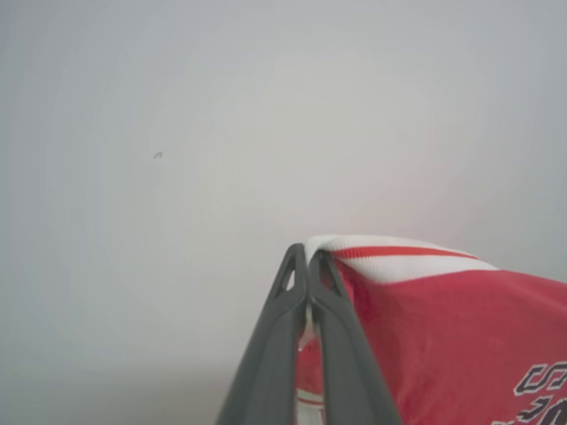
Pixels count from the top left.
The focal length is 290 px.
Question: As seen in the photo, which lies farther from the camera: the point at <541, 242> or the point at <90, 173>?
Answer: the point at <541, 242>

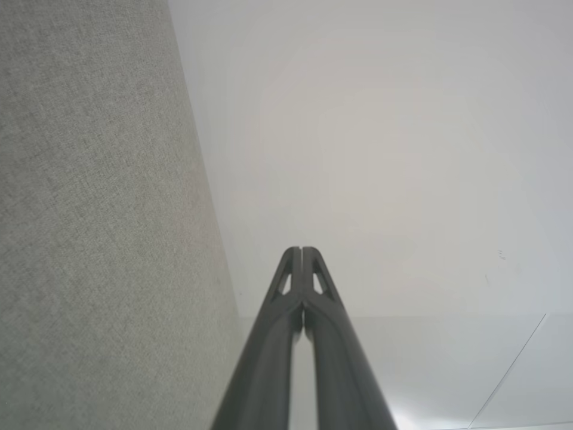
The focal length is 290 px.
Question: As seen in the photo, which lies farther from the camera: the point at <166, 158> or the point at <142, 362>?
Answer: the point at <166, 158>

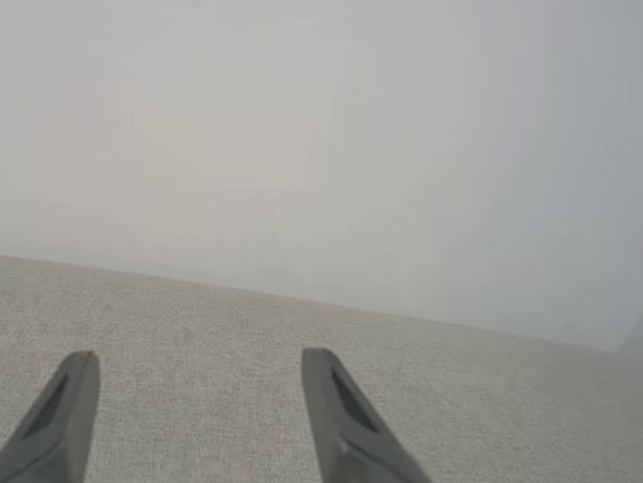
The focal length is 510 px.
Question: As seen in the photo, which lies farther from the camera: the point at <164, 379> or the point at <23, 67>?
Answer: the point at <23, 67>

